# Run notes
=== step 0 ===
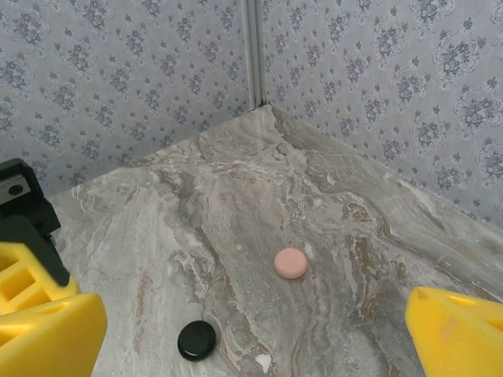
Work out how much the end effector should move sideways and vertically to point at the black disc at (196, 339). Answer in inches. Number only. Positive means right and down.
[-2.8, +10.5]
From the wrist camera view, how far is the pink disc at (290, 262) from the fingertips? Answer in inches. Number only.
14.8
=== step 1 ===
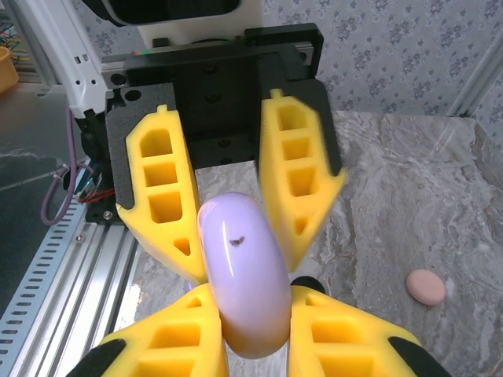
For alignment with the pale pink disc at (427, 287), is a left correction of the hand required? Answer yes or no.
No
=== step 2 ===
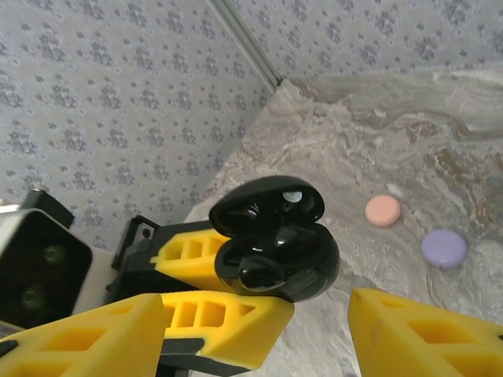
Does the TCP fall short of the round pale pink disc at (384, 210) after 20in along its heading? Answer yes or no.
No
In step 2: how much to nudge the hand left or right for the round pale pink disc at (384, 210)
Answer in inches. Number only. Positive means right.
+7.6
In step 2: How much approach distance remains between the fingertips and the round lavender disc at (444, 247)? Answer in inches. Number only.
9.3
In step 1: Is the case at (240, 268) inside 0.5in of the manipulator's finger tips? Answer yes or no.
No
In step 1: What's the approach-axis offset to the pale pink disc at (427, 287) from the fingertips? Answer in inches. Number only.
9.7
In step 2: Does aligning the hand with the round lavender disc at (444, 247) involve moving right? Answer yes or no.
Yes
